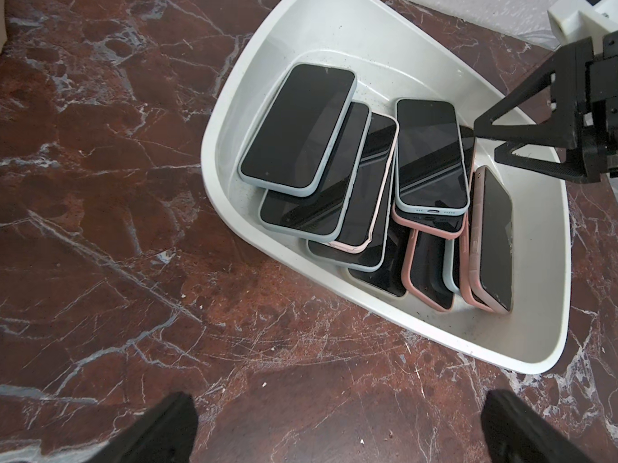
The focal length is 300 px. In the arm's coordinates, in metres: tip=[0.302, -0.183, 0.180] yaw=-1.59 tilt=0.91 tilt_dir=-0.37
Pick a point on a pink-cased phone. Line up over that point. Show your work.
Pink-cased phone: at (476, 226)
Spot straight below the gripper: (252, 377)
Error right in the picture ~ 0.214 m
Error up in the picture ~ 0.136 m
Picture right, in the arm's axes = (cos(yaw), sin(yaw)) = (cos(-1.59), sin(-1.59)) = (-0.019, -1.000)
Picture up, in the arm's axes = (-sin(yaw), cos(yaw)) = (1.000, -0.019)
Move = error right * picture right + error up * picture up = 0.214 * (-0.019, -1.000) + 0.136 * (1.000, -0.019) = (0.132, -0.217) m
New position = tip + move = (0.302, -0.183) + (0.132, -0.217) = (0.434, -0.400) m
Length of the move = sqrt(0.132**2 + (-0.217)**2) = 0.254 m
Lined up before the move (within 0.02 m)? 0.254 >= 0.02, so no
